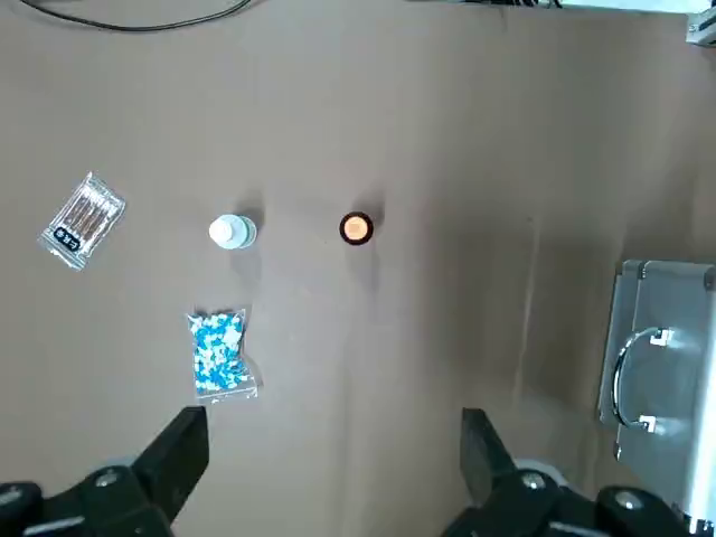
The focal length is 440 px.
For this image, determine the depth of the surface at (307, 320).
The surface at (307, 320) sits about 65 cm away.
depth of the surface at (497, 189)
Approximately 63 cm.
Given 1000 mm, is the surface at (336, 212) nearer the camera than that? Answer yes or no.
yes
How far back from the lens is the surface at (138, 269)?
Roughly 65 cm from the viewpoint.
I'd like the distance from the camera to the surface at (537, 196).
I'd estimate 63 cm.
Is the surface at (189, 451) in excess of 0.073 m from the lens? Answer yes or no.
yes
